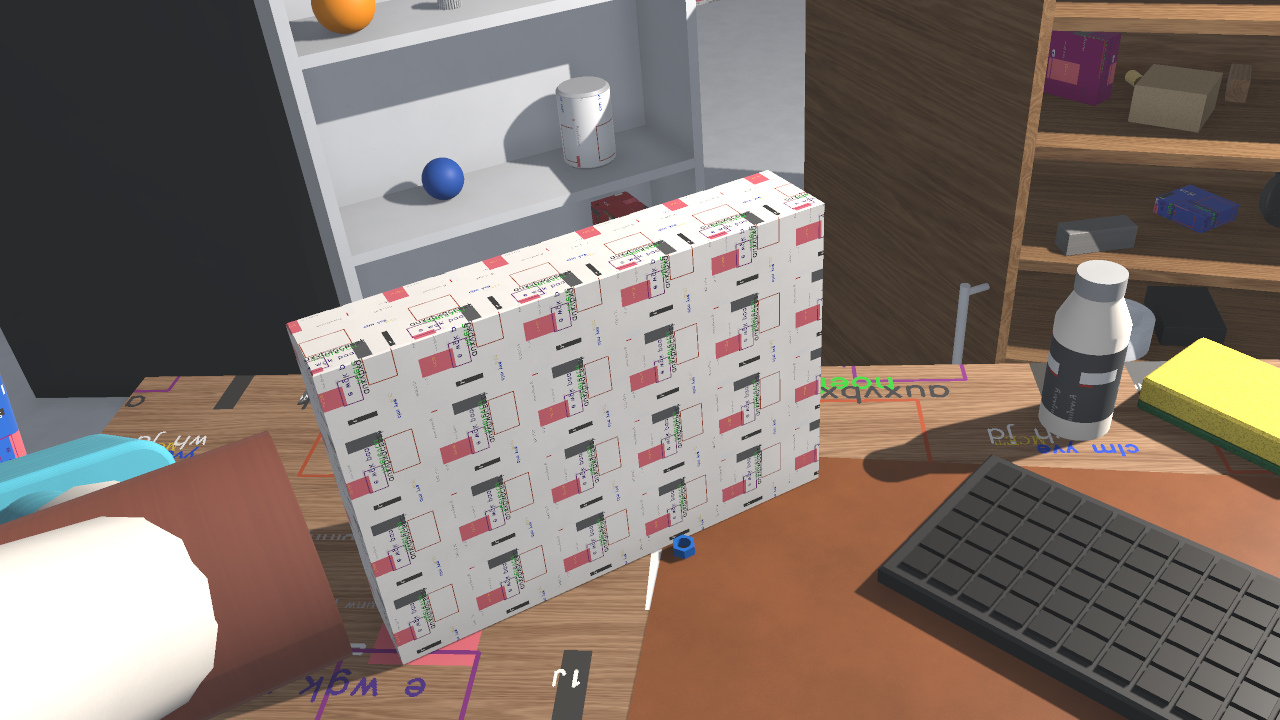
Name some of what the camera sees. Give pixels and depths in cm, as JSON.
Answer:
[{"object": "box", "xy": [571, 403], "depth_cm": 55.9}, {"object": "bottle", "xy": [1087, 353], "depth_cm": 66.3}]

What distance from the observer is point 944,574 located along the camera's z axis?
591mm

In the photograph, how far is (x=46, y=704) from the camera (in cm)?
23.5

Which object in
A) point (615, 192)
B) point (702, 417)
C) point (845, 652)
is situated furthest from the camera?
point (615, 192)

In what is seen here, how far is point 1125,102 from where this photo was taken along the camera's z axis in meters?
1.50

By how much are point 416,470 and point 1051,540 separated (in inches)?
14.27

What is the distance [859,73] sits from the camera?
130.5 centimetres

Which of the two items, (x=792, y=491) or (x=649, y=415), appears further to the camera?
(x=792, y=491)

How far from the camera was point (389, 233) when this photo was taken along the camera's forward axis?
1.36 m

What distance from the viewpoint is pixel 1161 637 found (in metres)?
0.55

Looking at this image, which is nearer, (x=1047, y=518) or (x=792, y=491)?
(x=1047, y=518)

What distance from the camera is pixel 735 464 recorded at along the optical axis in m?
0.65

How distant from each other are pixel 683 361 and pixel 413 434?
15.4cm

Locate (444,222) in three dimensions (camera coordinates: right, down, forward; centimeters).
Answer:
(-25.5, -17.9, 137.6)

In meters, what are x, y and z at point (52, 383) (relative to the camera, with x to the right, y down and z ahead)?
(-1.130, 0.045, 2.029)

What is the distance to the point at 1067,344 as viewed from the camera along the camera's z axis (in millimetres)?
670

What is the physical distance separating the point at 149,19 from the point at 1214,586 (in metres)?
1.60

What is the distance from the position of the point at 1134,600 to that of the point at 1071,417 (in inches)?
6.22
